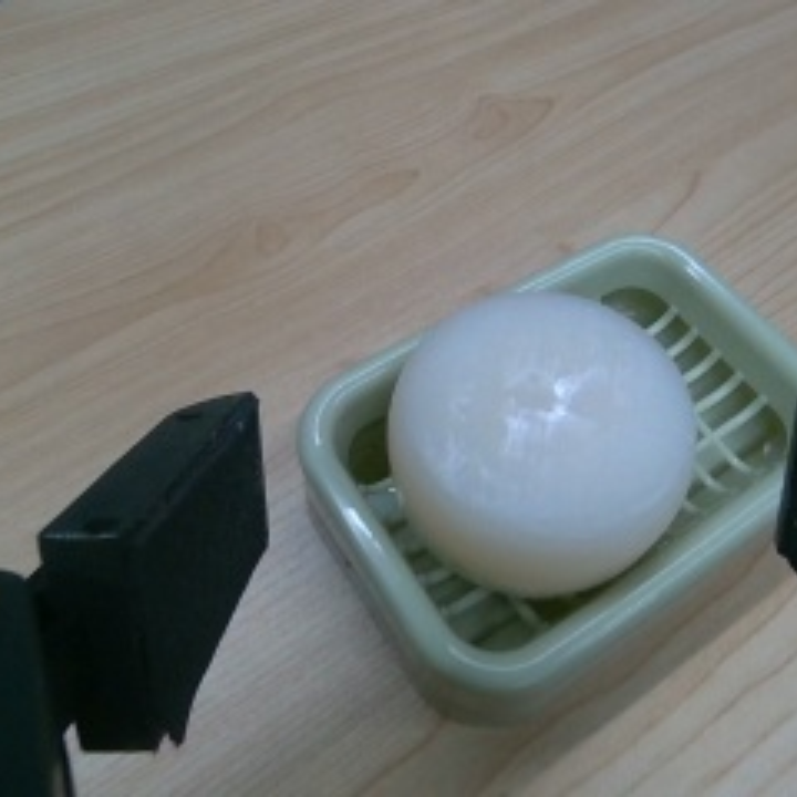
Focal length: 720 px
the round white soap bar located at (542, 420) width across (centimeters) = 6
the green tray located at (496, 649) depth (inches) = 6
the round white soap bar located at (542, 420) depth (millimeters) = 145
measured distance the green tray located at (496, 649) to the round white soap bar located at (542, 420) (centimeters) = 5
